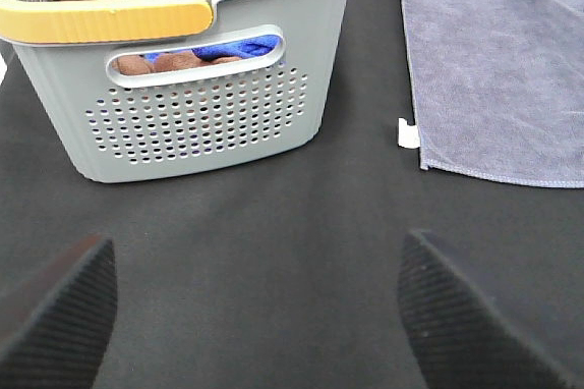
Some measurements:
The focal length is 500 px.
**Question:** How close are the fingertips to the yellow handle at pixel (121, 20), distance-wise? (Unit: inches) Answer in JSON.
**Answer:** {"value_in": 8.5}

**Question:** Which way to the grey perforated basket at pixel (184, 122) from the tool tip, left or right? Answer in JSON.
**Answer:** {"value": "left"}

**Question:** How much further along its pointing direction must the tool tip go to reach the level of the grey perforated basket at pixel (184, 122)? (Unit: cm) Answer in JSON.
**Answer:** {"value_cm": 26.5}

